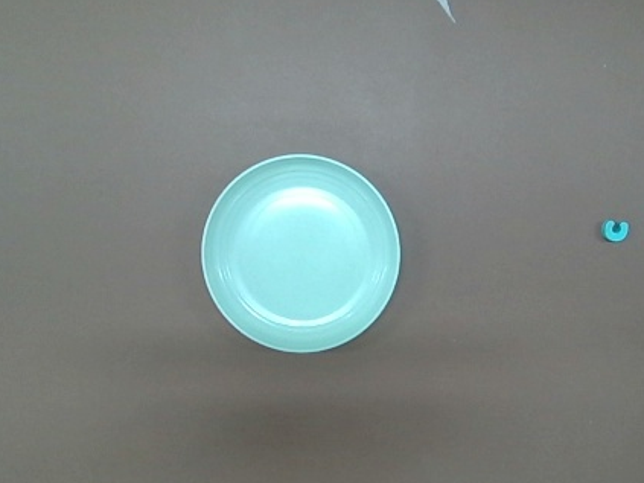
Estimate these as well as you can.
Report the depth value at the green plate. Report lengths in centimeters.
Answer: By my estimate, the green plate is 61 cm from the camera.
How broad is the green plate in centimeters?
Answer: The estimated width of the green plate is 20 cm.
